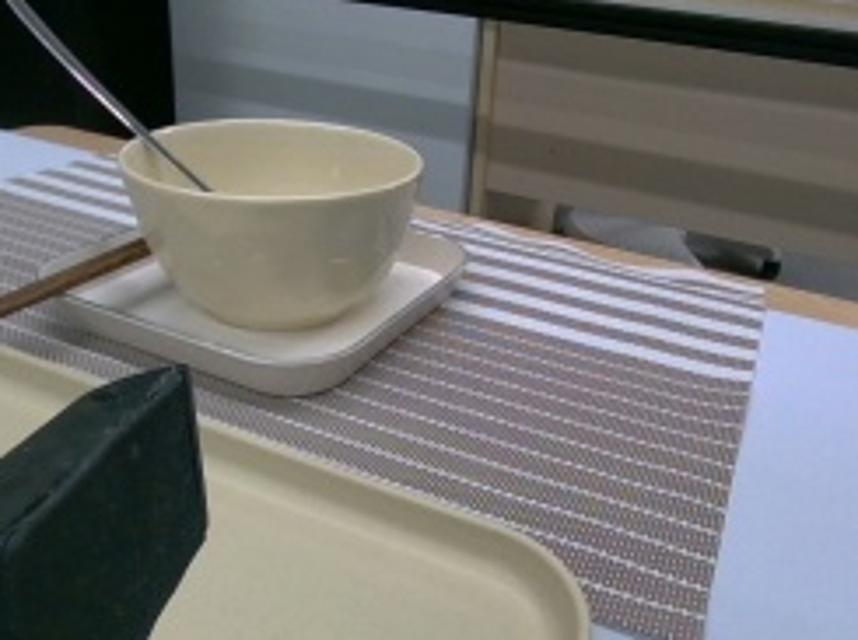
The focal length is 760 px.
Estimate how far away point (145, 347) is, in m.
0.29
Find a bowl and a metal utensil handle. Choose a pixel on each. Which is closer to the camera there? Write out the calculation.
Bowl: at (271, 246), depth: about 27.1 cm
Metal utensil handle: at (106, 99), depth: about 30.4 cm
Compare the depths: 27.1 < 30.4
Closer to the camera: bowl
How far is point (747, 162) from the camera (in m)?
1.32
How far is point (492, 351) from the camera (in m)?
0.32
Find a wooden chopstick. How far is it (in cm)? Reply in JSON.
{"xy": [8, 299], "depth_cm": 29.0}
